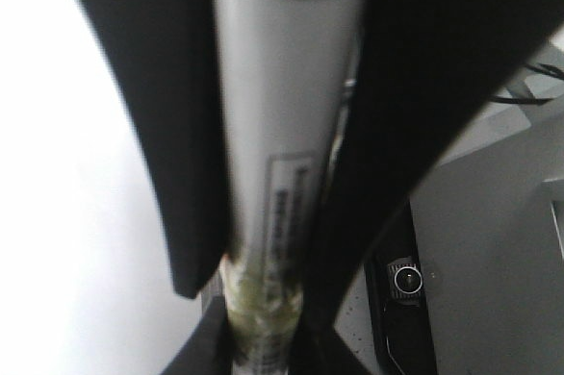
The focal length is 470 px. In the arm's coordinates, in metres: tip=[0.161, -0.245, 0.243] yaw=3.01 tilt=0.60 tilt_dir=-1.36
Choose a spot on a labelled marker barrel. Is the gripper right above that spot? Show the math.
Labelled marker barrel: pixel (279, 160)
Going straight down, the gripper lands at: (263, 332)
Error right in the image ~ 0.014 m
Error up in the image ~ 0.026 m
Image right, in the arm's axes = (cos(yaw), sin(yaw)) = (cos(3.01), sin(3.01)) = (-0.991, 0.131)
Image up, in the arm's axes = (-sin(yaw), cos(yaw)) = (-0.131, -0.991)
Move = error right * image right + error up * image up = 0.014 * (-0.991, 0.131) + 0.026 * (-0.131, -0.991) = (-0.017, -0.024) m
Goal = tip + move = (0.161, -0.245) + (-0.017, -0.024) = (0.144, -0.269) m
Length of the move = sqrt((-0.017)**2 + (-0.024)**2) = 0.029 m
Lined up (within 0.02 m)? 0.029 >= 0.02, so no
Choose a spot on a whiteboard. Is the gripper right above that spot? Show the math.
Whiteboard: pixel (54, 227)
Going straight down, the gripper lands at: (263, 332)
Error right in the image ~ -0.111 m
Error up in the image ~ 0.036 m
Image right, in the arm's axes = (cos(yaw), sin(yaw)) = (cos(3.01), sin(3.01)) = (-0.991, 0.131)
Image up, in the arm's axes = (-sin(yaw), cos(yaw)) = (-0.131, -0.991)
Move = error right * image right + error up * image up = -0.111 * (-0.991, 0.131) + 0.036 * (-0.131, -0.991) = (0.105, -0.050) m
Goal = tip + move = (0.161, -0.245) + (0.105, -0.050) = (0.266, -0.295) m
Length of the move = sqrt(0.105**2 + (-0.050)**2) = 0.116 m
Lined up (within 0.02 m)? 0.116 >= 0.02, so no
